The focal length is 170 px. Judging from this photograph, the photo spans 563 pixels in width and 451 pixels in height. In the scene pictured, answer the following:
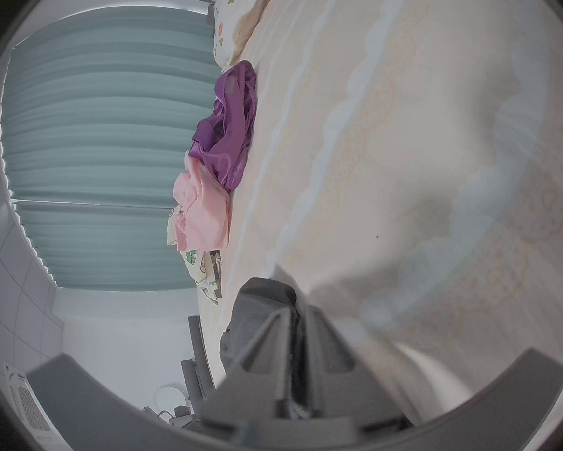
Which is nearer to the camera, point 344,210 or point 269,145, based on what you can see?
point 344,210

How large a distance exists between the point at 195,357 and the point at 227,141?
9.274 feet

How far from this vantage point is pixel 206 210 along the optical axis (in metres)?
0.250

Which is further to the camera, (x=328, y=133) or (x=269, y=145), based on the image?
(x=269, y=145)

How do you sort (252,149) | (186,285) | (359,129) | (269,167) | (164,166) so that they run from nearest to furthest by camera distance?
(359,129) < (269,167) < (252,149) < (164,166) < (186,285)

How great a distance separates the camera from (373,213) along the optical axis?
67 millimetres

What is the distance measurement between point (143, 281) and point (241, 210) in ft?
9.401

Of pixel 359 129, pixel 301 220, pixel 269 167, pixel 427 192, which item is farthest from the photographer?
pixel 269 167

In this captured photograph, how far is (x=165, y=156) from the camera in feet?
4.119

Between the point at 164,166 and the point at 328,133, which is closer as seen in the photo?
the point at 328,133

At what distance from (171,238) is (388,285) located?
0.460 m

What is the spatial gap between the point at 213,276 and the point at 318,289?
1.018 feet

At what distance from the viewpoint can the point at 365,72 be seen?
2.49 inches

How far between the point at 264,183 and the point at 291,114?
0.069m

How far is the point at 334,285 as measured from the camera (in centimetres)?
8.5

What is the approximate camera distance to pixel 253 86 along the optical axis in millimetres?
204

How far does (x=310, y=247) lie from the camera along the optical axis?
103 mm

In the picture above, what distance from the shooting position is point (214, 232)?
0.270 metres

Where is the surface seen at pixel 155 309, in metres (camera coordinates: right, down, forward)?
(-1.931, 1.268, 2.088)

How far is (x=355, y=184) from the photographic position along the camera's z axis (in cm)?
7.5

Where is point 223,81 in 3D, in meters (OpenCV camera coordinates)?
(-0.084, -0.198, 0.184)

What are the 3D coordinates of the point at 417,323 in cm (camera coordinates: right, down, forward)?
(5.1, 3.8, 4.7)

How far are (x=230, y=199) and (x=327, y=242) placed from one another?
220 millimetres
